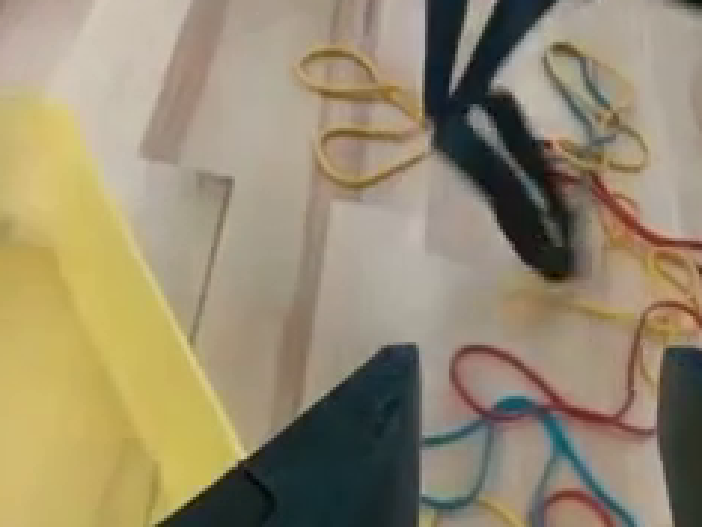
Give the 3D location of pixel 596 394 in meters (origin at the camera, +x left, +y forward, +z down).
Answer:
(-0.104, 0.401, 0.055)

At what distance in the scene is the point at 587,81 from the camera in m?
0.536

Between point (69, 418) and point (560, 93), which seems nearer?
point (69, 418)

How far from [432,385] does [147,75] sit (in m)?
0.202

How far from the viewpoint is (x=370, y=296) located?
0.410 meters

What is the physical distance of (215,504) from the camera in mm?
71

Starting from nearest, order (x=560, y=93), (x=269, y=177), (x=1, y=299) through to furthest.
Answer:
(x=1, y=299)
(x=269, y=177)
(x=560, y=93)

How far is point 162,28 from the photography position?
486 mm

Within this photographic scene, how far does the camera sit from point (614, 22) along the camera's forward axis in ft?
1.903

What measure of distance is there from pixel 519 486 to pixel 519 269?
0.108m

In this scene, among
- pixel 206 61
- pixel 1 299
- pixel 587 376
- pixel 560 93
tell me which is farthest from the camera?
pixel 560 93

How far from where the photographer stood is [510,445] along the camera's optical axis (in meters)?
0.379

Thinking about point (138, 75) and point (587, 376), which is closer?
point (587, 376)

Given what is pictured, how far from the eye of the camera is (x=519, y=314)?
0.421 metres

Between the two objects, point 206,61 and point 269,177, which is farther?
point 206,61

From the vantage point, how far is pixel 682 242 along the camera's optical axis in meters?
0.469

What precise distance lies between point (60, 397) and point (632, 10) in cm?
42.2

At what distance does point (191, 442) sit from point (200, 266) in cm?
10.2

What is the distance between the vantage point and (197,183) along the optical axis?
42.8cm

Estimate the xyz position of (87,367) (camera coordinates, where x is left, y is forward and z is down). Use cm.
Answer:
(9.3, 36.1, 3.7)

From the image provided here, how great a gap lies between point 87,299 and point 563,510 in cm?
19.6

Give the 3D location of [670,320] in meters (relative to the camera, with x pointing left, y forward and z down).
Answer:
(-0.149, 0.436, 0.026)

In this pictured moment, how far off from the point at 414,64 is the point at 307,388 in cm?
21.2
